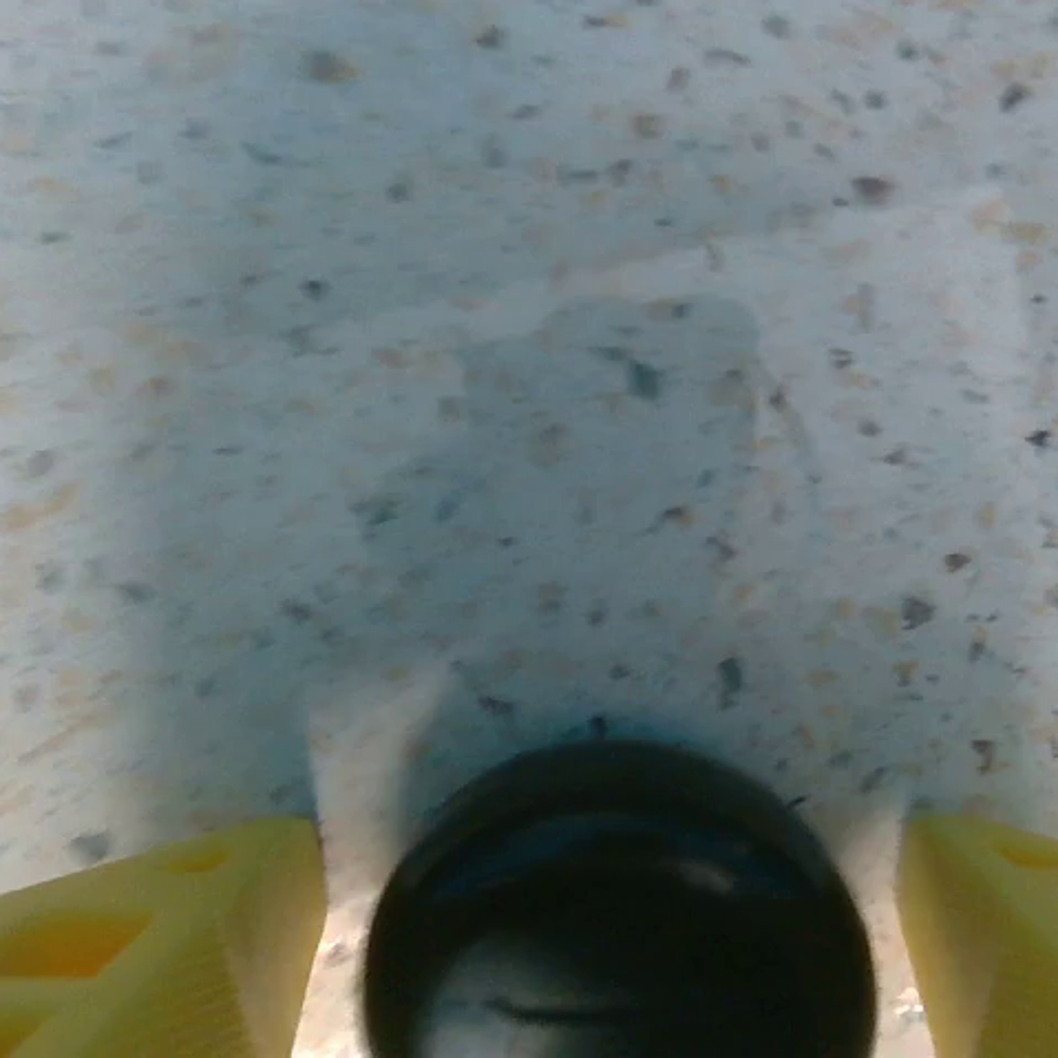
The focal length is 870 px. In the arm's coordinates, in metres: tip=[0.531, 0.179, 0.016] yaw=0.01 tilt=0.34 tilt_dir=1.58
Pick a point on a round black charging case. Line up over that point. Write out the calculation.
Round black charging case: pixel (619, 904)
Where the gripper would land: (607, 858)
Error right in the image ≈ 0.001 m
Error up in the image ≈ 0.006 m (as if seen from straight overhead; perspective puts the point's pixel below the landing spot)
Image right, in the arm's axes = (cos(yaw), sin(yaw)) = (cos(0.01), sin(0.01)) = (1.000, 0.010)
Image up, in the arm's axes = (-sin(yaw), cos(yaw)) = (-0.010, 1.000)
Move = error right × image right + error up × image up = 0.001 × (1.000, 0.010) + 0.006 × (-0.010, 1.000) = (0.001, 0.006) m
Target = tip + move = (0.531, 0.179) + (0.001, 0.006) = (0.532, 0.185) m
Distance to move = √(0.001² + 0.006²) = 0.006 m
Already lined up (within 0.02 m)? 0.006 < 0.02, so yes
